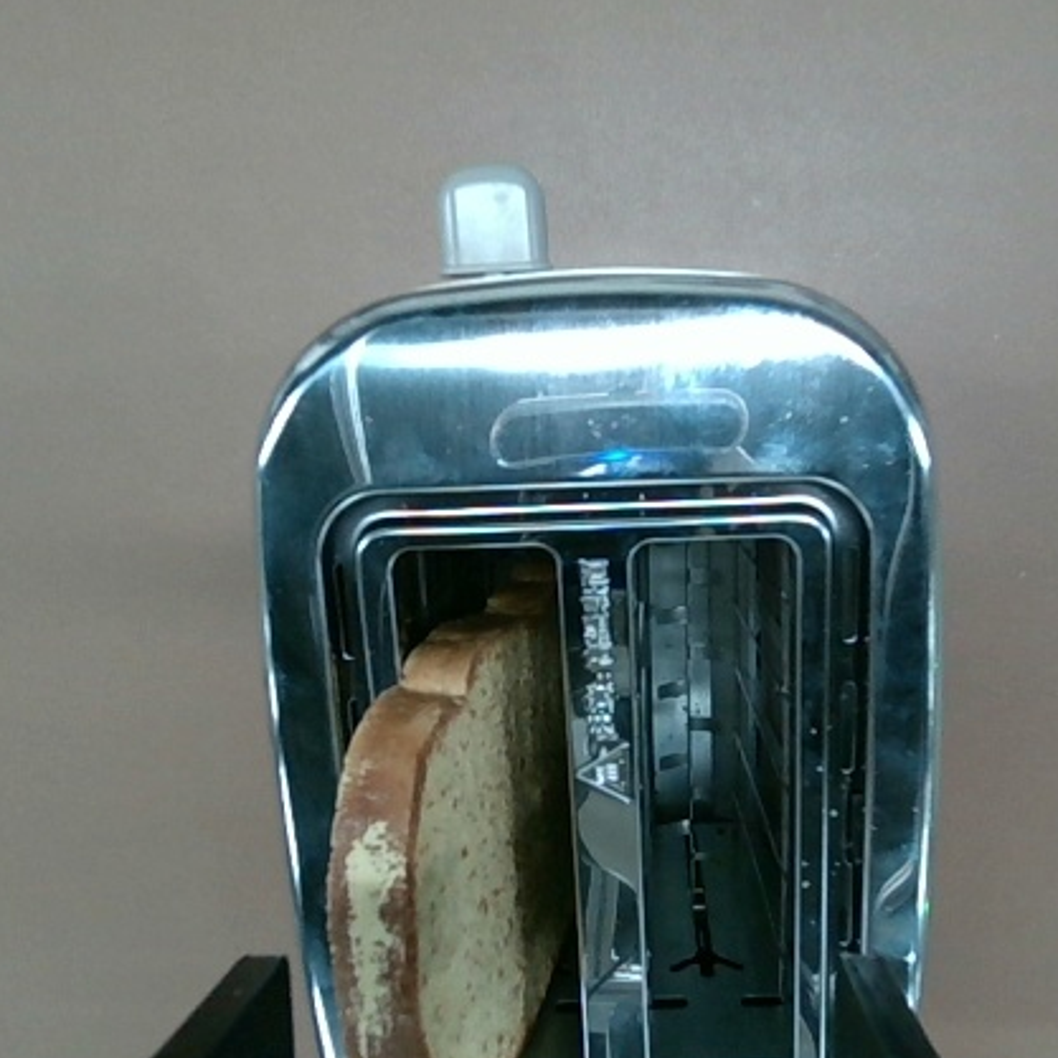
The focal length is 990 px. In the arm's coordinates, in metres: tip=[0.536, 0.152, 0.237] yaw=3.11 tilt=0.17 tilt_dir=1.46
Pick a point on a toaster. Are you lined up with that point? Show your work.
Toaster: at (696, 445)
Where the gripper would land: (584, 813)
Gap right in the picture ≈ 0.026 m
Gap up in the picture ≈ 0.083 m
Picture right, in the arm's axes = (cos(yaw), sin(yaw)) = (cos(3.11), sin(3.11)) = (-1.000, 0.032)
Picture up, in the arm's axes = (-sin(yaw), cos(yaw)) = (-0.032, -1.000)
Move = gap right × picture right + gap up × picture up = 0.026 × (-1.000, 0.032) + 0.083 × (-0.032, -1.000) = (-0.029, -0.082) m
Goal = tip + move = (0.536, 0.152) + (-0.029, -0.082) = (0.507, 0.070) m
Length of the move = √((-0.029)² + (-0.082)²) = 0.087 m
Lined up (within 0.02 m)? 0.087 ≥ 0.02, so no
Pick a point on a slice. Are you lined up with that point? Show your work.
Slice: at (452, 866)
Where the gripper would land: (584, 813)
Gap right in the picture ≈ -0.025 m
Gap up in the picture ≈ 0.001 m
Picture right, in the arm's axes = (cos(yaw), sin(yaw)) = (cos(3.11), sin(3.11)) = (-1.000, 0.032)
Picture up, in the arm's axes = (-sin(yaw), cos(yaw)) = (-0.032, -1.000)
Move = gap right × picture right + gap up × picture up = -0.025 × (-1.000, 0.032) + 0.001 × (-0.032, -1.000) = (0.025, -0.002) m
Goal = tip + move = (0.536, 0.152) + (0.025, -0.002) = (0.561, 0.150) m
Length of the move = √(0.025² + (-0.002)²) = 0.025 m
Lined up (within 0.02 m)? 0.025 ≥ 0.02, so no
